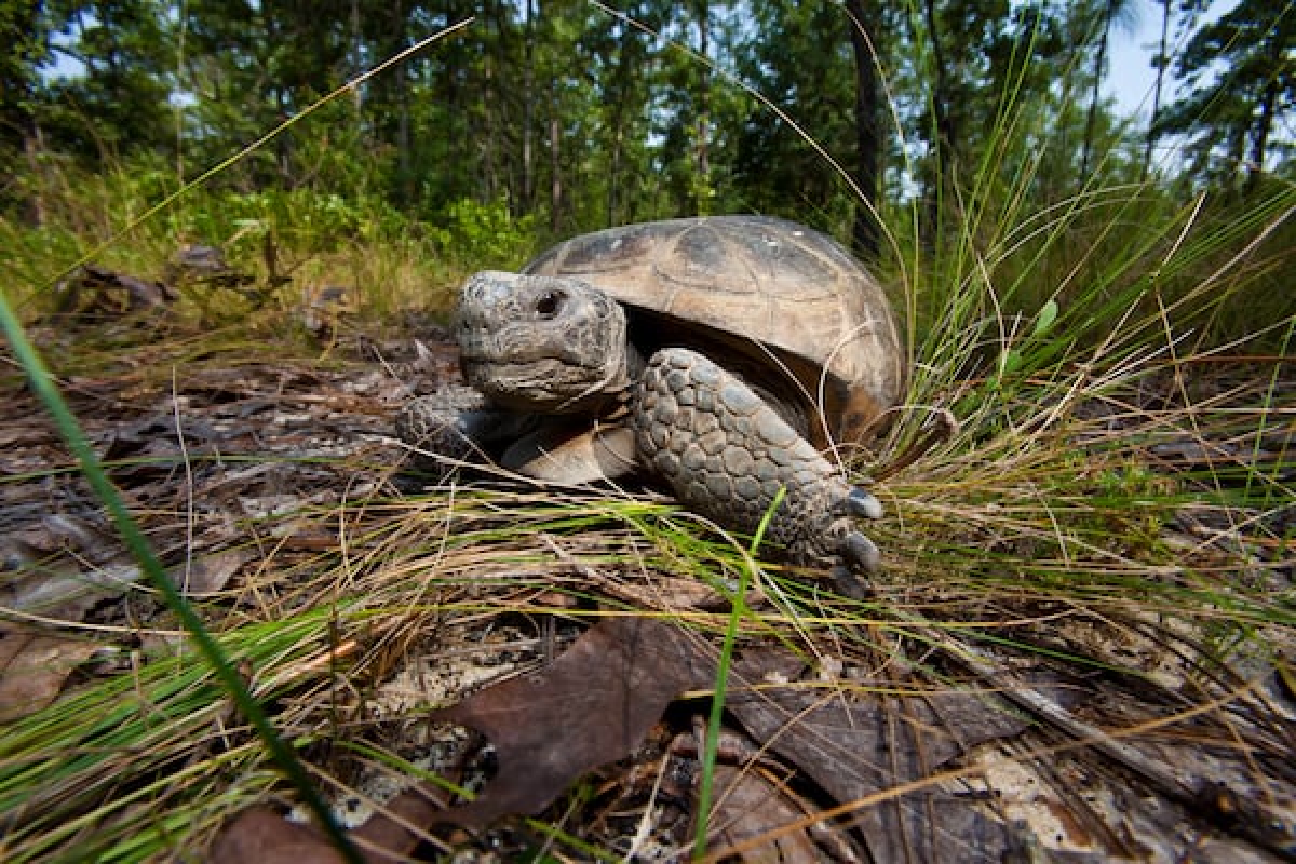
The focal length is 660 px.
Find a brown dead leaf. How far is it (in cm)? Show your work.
Position in the image: (577, 711)
Endpoints: (441, 817), (692, 638)
Span in pixels = √((692 - 441)² + (817 - 638)²) = 308 px
Physical span ≈ 9.6 cm
Distance = focal length × physical span / span in pixels = 660 × 9.6 / 308 = 20.6 cm
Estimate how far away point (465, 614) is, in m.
0.257
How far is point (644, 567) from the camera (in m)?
0.282
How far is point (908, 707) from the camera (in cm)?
22.8
